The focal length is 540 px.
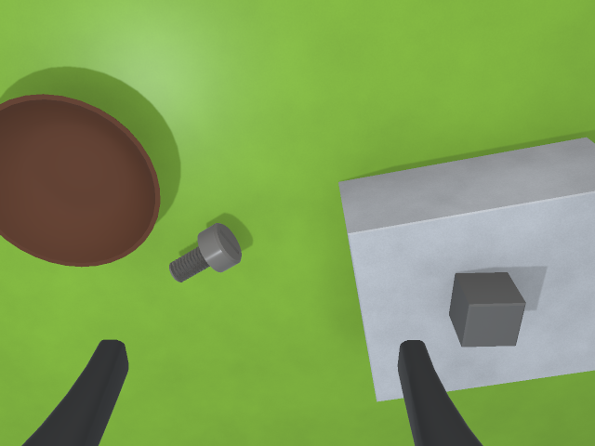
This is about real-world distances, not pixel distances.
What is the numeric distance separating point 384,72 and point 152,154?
152mm

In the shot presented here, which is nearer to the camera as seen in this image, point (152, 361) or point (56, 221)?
point (56, 221)

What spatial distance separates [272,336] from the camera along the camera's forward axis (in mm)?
419

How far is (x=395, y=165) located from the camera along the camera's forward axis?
13.73 inches

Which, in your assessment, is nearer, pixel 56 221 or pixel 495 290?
pixel 495 290

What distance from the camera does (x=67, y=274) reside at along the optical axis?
0.388 metres

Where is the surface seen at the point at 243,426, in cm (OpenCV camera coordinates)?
(-4.7, 17.5, 46.9)

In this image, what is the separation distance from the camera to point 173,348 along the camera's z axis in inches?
16.68

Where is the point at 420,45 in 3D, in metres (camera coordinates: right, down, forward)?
(0.071, -0.102, 0.311)

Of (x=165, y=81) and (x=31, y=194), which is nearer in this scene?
(x=165, y=81)

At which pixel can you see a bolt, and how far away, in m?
[209, 253], 0.346 m

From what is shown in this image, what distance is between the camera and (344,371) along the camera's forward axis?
1.436 feet

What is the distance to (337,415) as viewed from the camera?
0.464 m

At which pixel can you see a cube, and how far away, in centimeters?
[486, 309], 28.5 centimeters

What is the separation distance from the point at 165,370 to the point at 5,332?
12.3 cm

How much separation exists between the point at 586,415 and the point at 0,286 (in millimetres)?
484

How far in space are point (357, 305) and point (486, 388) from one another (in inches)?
5.62

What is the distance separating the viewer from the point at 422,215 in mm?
298

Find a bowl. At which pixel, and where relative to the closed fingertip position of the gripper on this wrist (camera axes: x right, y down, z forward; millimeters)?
(72, 182), offset (-134, -61, 204)

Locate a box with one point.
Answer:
(478,232)

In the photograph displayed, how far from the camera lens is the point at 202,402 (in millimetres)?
454
